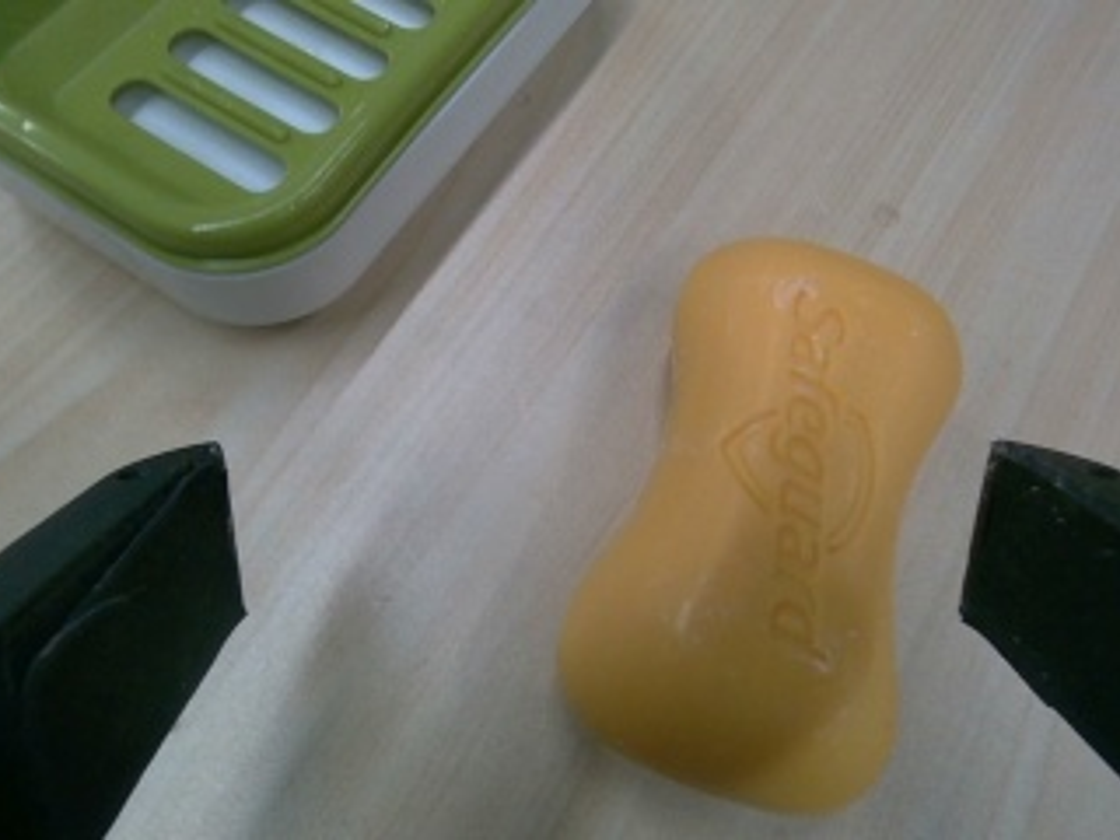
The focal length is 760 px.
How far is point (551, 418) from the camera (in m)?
0.145
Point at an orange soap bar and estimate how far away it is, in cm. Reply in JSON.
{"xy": [729, 652], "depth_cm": 10.7}
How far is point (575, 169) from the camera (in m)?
0.164
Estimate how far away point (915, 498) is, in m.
0.143
